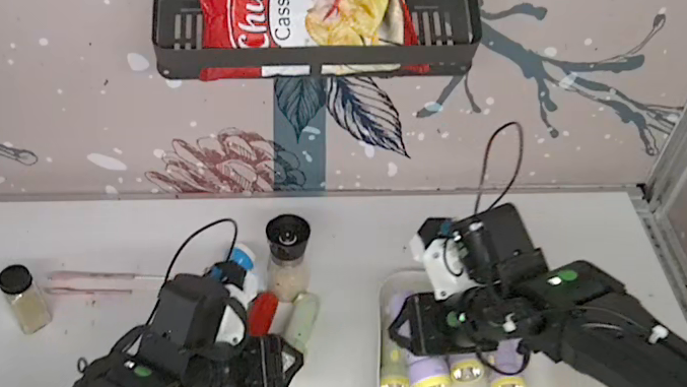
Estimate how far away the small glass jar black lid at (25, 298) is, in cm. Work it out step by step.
Opposite edges: (5, 263), (45, 332)
True size ≈ 11.7 cm
Size in pixels = √((45 - 5)² + (332 - 263)²) = 80 px
Focal length ≈ 740 px
Distance = focal length · true size / size in pixels = 740 · 11.7 / 80 = 108.2 cm
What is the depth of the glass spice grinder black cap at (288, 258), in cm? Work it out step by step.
Opposite edges: (288, 214), (288, 301)
True size ≈ 13.0 cm
Size in pixels = 301 - 214 = 87 px
Distance = focal length · true size / size in pixels = 740 · 13.0 / 87 = 110.6 cm
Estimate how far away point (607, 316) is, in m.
0.568
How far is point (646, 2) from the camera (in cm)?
102.0
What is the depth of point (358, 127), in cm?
119.1
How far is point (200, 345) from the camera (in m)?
0.698
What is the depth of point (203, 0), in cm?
90.2
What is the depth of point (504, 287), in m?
0.668
